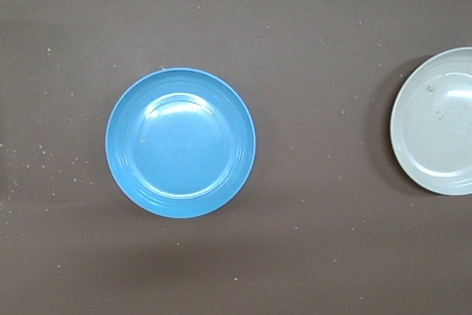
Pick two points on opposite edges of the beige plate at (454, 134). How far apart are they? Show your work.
Actual span ≈ 19.6 cm
Edges: (446, 50), (446, 194)
Span in pixels = 194 - 50 = 144 px
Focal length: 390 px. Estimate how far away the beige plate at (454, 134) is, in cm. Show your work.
Distance = focal length × actual span / span in pixels = 390 × 19.6 / 144 = 53.1 cm
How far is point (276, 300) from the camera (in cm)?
58.2
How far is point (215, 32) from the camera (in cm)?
52.3
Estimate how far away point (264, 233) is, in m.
0.566
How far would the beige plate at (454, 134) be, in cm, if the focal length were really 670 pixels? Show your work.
Distance = focal length × actual span / span in pixels = 670 × 19.6 / 144 = 91.2 cm
